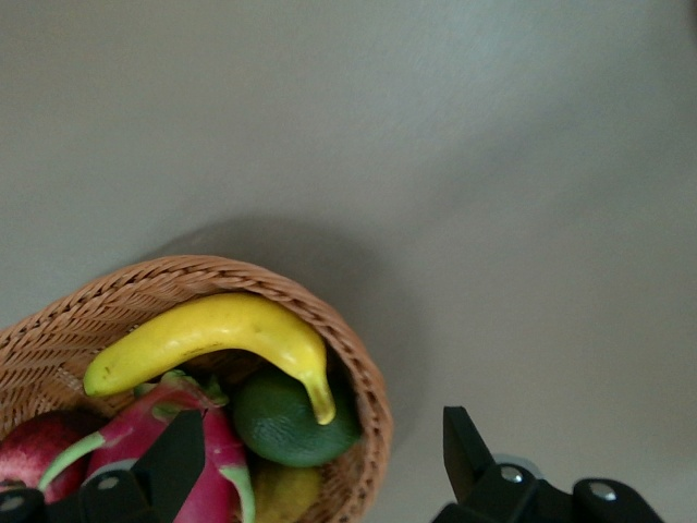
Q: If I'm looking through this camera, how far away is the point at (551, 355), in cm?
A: 33.8
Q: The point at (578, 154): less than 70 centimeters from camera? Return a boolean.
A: True
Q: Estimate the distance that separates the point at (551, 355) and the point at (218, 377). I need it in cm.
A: 26.7
